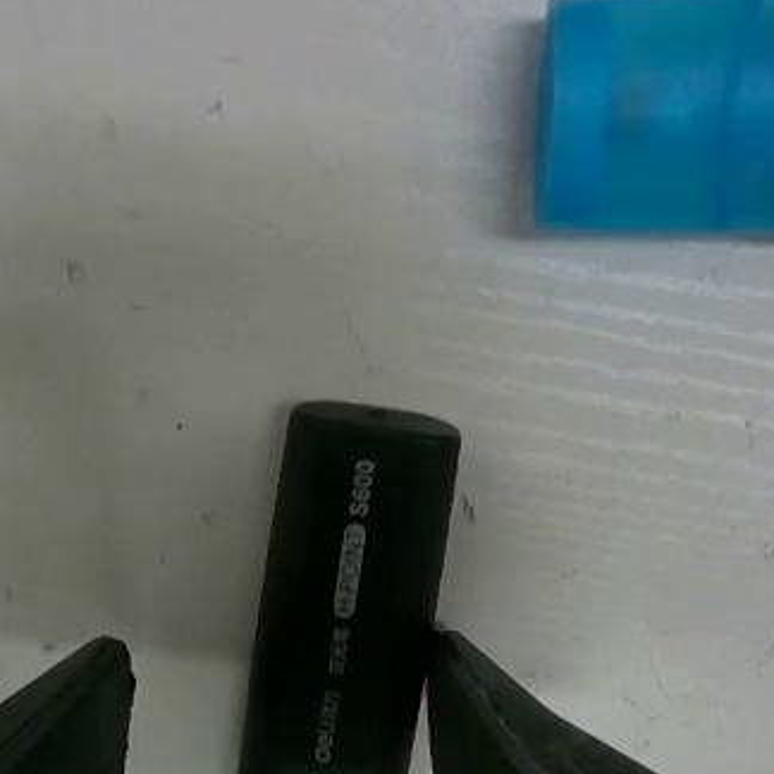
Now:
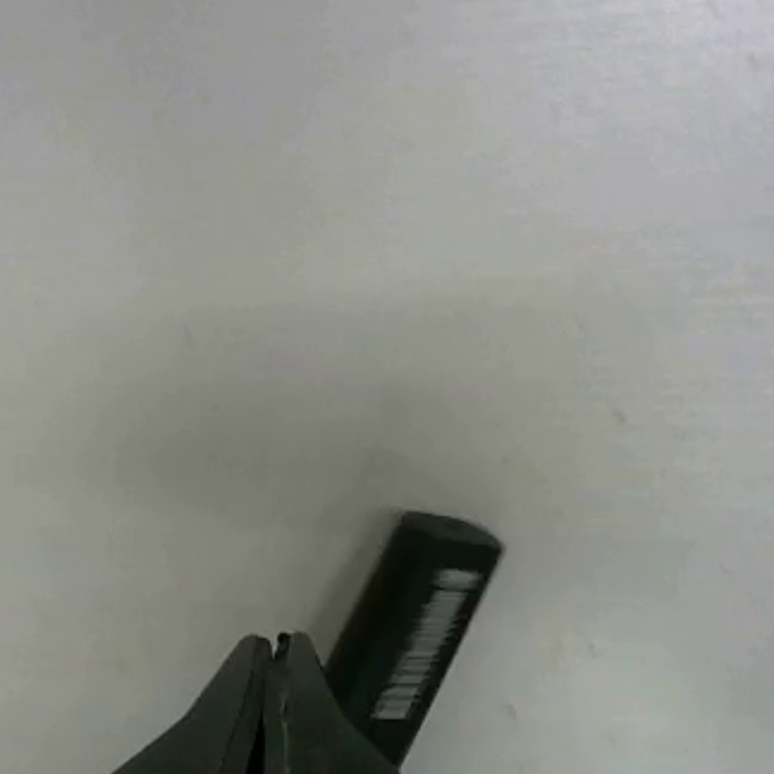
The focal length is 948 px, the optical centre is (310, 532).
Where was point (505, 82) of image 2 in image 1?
out of view
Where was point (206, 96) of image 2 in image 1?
out of view
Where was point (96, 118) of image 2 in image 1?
out of view
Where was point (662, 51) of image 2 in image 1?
out of view
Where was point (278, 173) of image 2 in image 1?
out of view
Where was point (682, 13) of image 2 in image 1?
out of view
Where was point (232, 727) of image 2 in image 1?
on the gripper
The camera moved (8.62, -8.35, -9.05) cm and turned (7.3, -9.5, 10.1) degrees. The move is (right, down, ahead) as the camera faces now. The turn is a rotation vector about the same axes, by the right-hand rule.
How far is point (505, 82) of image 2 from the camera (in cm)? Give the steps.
In image 1: out of view, so can't triangulate
Depth ≈ 15.0 cm
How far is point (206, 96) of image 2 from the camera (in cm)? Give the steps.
In image 1: out of view, so can't triangulate
Depth ≈ 16.0 cm
